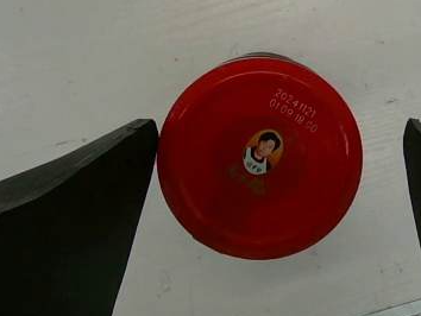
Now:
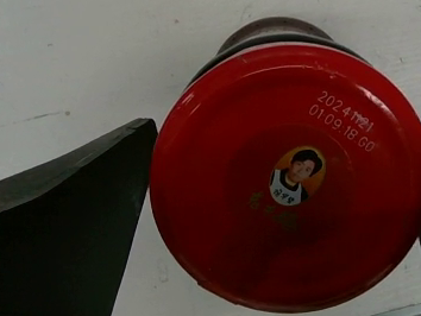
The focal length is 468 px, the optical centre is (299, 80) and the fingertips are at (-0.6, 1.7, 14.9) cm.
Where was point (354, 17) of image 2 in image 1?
[325, 51]
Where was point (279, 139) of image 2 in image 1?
[248, 125]
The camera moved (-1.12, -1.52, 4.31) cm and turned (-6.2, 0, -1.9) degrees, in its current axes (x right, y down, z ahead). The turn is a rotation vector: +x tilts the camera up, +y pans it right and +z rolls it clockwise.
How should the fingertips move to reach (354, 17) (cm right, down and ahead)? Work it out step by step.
Match in image 1: (325, 51)
Lens distortion: small
With the camera's turn undone = (325, 51) rotated by (6.2, 0, 1.9) degrees = (327, 1)
Parallax in x = 327 − 354 = -27 px
Pixels from centre = 327 − 299 = 28 px
Depth = (focal length × move right − pixels from centre × move ahead) / parallax = (468 × (-1.12) − 28 × 4.31) / (-27) = (-524.16 − 120.68) / (-27) = -644.84 / (-27) = 23.9 cm
Right of the camera = (x − centre x) × depth / focal length = (354 − 299) × 23.9 / 468 = 2.8 cm
Down from the camera = (y − centre y) × depth / focal length = (17 − 80) × 23.9 / 468 = -3.2 cm
Offset = (right, down, depth) − fingertips = (2.8, -3.2, 23.9) − (-0.6, 1.7, 14.9) = (3.4, -4.9, 9.0) cm
Between the fingers? no
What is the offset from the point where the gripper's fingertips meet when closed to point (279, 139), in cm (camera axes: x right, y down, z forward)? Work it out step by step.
Match in image 1: (248, 125)
Lens distortion: small
With the camera's turn undone = (248, 125) rotated by (6.2, 0, 1.9) degrees = (248, 73)
Parallax in y = 73 − 139 = -66 px
Pixels from centre = 73 − 80 = -7 px
Depth = (focal length × move down − pixels from centre × move ahead) / parallax = (468 × (-1.52) − (-7) × 4.31) / (-66) = (-711.36 − (-30.17)) / (-66) = -681.19 / (-66) = 10.3 cm
Right of the camera = (x − centre x) × depth / focal length = (279 − 299) × 10.3 / 468 = -0.4 cm
Down from the camera = (y − centre y) × depth / focal length = (139 − 80) × 10.3 / 468 = 1.3 cm
Offset = (right, down, depth) − fingertips = (-0.4, 1.3, 10.3) − (-0.6, 1.7, 14.9) = (0.2, -0.4, -4.6) cm
Between the fingers? no
